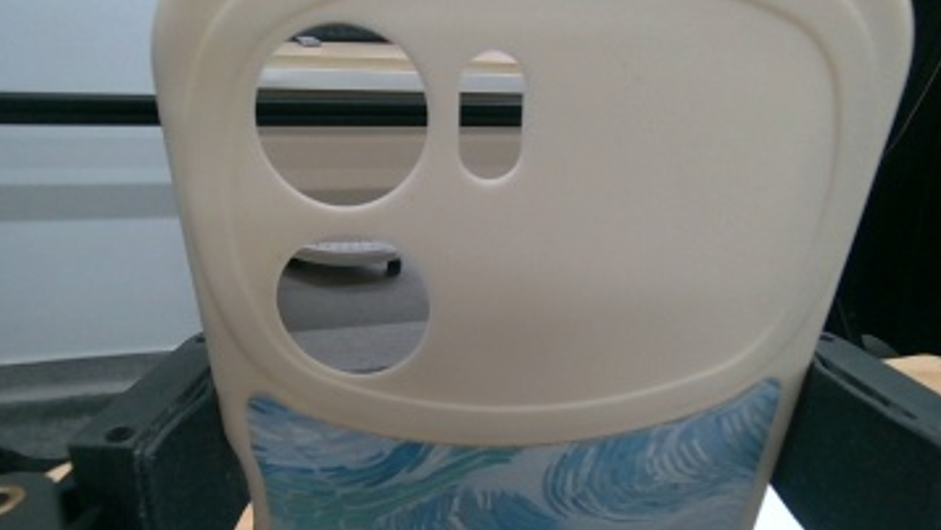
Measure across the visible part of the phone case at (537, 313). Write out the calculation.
Actual size ≈ 7.5 cm
Endpoints: (201, 313), (826, 313)
Size in the image = 826 - 201 = 625 px
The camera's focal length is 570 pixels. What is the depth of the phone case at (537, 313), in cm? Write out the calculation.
Distance = focal length * actual size / size in the image = 570 * 7.5 / 625 = 6.8 cm
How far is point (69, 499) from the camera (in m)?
0.064
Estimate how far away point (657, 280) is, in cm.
6.5
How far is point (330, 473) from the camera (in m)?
0.072
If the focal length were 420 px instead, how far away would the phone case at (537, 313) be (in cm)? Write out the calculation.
Distance = focal length * actual size / size in the image = 420 * 7.5 / 625 = 5.0 cm
